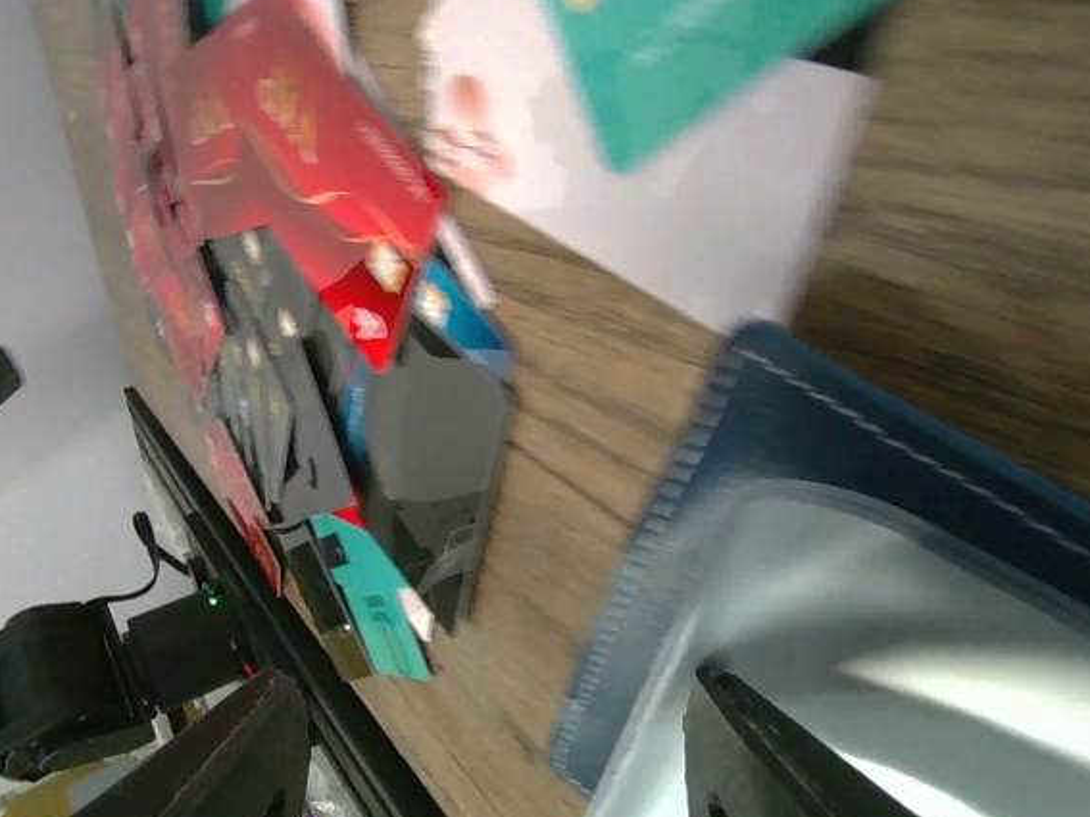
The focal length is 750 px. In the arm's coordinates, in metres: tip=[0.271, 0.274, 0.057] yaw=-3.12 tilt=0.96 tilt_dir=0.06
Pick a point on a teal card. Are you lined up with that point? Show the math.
Teal card: at (662, 52)
Spot straight below the gripper: (669, 622)
Offset right in the image: about -0.022 m
Offset up in the image: about 0.076 m
Image right, in the arm's axes = (cos(yaw), sin(yaw)) = (cos(-3.12), sin(-3.12)) = (-1.000, -0.022)
Image up, in the arm's axes = (-sin(yaw), cos(yaw)) = (0.022, -1.000)
Move = offset right * image right + offset up * image up = -0.022 * (-1.000, -0.022) + 0.076 * (0.022, -1.000) = (0.024, -0.076) m
New position = tip + move = (0.271, 0.274) + (0.024, -0.076) = (0.295, 0.198) m
Length of the move = sqrt(0.024^2 + (-0.076)^2) = 0.080 m
Lined up (within 0.02 m)? 0.080 >= 0.02, so no
